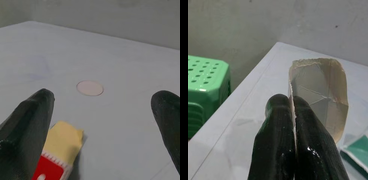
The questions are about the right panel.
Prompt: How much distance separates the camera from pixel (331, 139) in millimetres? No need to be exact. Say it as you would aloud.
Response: Sixty-four millimetres.

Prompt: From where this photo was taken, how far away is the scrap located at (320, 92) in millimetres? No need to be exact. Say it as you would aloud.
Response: One hundred thirty millimetres.

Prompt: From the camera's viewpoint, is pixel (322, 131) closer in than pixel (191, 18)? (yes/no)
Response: Yes.

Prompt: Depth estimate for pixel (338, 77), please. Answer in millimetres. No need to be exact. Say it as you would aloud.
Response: One hundred twenty-three millimetres.

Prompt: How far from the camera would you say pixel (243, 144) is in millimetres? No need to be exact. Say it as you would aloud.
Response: One hundred eighty-one millimetres.

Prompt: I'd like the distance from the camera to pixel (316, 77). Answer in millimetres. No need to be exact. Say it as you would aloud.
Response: One hundred twenty-six millimetres.

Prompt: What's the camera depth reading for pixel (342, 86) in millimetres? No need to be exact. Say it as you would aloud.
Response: One hundred twenty-five millimetres.

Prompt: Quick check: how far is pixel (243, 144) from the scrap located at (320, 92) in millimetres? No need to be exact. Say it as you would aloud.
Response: One hundred thirteen millimetres.

